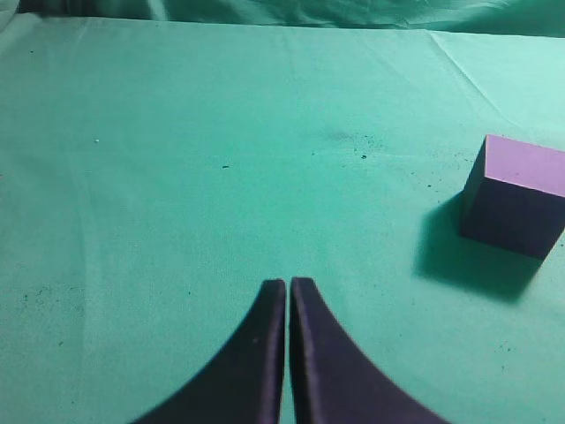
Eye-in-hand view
the cube at 514,195 distance from lens (centimeters): 30.1
the spot at 510,357 depth (from camera) (centimeters): 26.0
the spot at 345,170 range from camera (centimeters): 39.8
depth reading for the spot at 43,233 (centimeters): 32.3
sensor-to-spot at 225,53 distance (centimeters): 58.7
